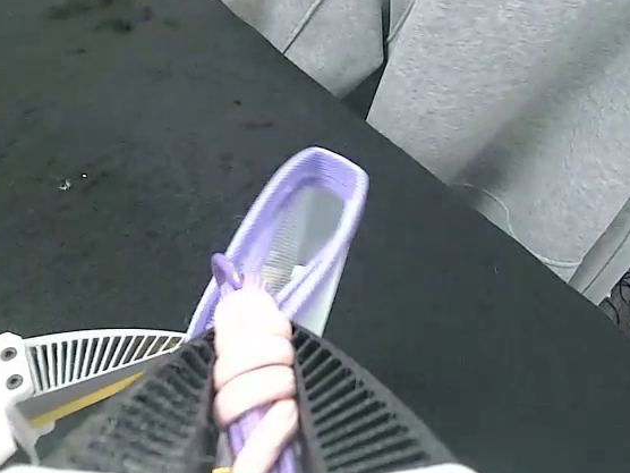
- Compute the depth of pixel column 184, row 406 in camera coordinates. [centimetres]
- 9.7 cm
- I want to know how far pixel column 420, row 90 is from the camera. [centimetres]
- 52.6 cm
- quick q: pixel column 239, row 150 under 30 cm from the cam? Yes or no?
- no
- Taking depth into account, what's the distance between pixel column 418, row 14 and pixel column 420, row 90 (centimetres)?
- 7.2 cm
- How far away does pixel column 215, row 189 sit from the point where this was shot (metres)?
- 0.436 m
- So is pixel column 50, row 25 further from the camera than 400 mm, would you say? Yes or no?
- yes
